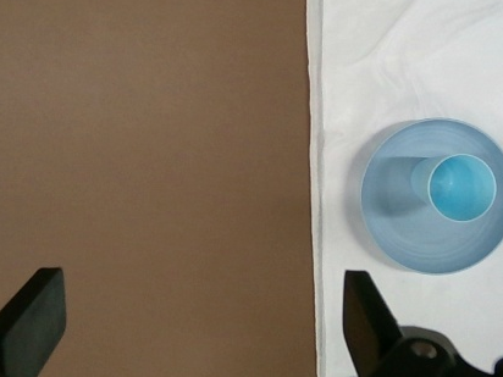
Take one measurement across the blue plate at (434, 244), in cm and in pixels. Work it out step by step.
Physical size ≈ 19.6 cm
Opposite edges: (438, 118), (438, 272)
Size in pixels = 272 - 118 = 154 px
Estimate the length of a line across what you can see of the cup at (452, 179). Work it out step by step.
Physical size ≈ 7.7 cm
Opposite edges: (449, 155), (458, 220)
Size in pixels = √((458 - 449)² + (220 - 155)²) = 66 px
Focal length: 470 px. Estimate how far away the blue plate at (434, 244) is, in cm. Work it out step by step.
Depth = focal length · physical size / size in pixels = 470 · 19.6 / 154 = 59.8 cm
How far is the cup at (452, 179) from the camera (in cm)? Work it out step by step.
Depth = focal length · physical size / size in pixels = 470 · 7.7 / 66 = 54.8 cm
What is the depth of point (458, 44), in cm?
61.0
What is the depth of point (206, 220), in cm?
62.1
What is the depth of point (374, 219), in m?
0.604
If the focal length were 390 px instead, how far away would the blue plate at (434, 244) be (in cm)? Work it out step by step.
Depth = focal length · physical size / size in pixels = 390 · 19.6 / 154 = 49.6 cm
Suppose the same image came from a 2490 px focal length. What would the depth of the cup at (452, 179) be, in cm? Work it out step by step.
Depth = focal length · physical size / size in pixels = 2490 · 7.7 / 66 = 290.5 cm
